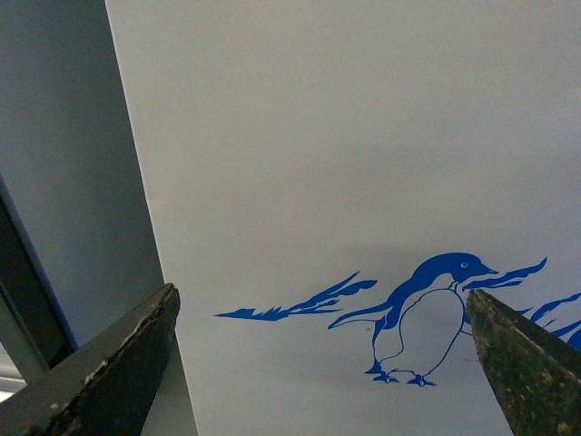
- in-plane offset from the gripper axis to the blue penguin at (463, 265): right 9.7 cm, down 6.3 cm
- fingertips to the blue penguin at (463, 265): 15.2 cm
